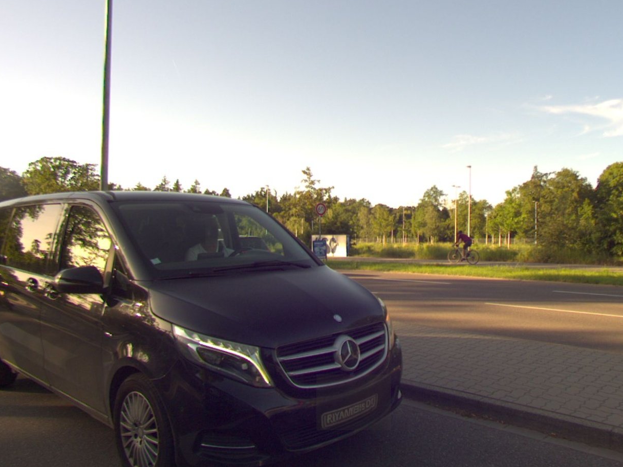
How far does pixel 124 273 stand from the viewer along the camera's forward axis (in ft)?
13.8

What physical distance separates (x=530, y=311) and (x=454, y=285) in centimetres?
532

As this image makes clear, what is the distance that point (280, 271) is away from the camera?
3773mm

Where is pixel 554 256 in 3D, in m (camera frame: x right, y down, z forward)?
(12.06, 1.12, 24.43)

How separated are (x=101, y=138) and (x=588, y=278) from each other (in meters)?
14.5

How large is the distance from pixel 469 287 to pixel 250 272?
11390 mm

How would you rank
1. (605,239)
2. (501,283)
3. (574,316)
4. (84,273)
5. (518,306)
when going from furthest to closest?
1. (605,239)
2. (501,283)
3. (518,306)
4. (574,316)
5. (84,273)

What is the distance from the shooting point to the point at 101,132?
40.7 ft

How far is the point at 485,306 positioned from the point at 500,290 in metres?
3.48

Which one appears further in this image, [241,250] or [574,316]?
[574,316]

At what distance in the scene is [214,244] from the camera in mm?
4903

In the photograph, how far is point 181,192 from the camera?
14.2 ft

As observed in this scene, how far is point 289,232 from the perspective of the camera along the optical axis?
461 cm

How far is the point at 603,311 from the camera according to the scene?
8934mm

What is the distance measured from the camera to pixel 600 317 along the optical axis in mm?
8262

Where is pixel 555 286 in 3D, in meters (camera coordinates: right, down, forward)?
(7.12, 1.51, 14.35)

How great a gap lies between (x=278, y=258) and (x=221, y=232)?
115 centimetres

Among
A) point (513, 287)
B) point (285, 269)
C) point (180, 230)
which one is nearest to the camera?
point (285, 269)

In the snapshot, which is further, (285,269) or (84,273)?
(84,273)

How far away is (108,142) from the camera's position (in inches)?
493

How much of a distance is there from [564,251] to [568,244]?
435mm

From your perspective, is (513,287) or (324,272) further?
(513,287)

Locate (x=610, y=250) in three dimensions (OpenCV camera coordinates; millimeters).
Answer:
(14433, 822, 23504)
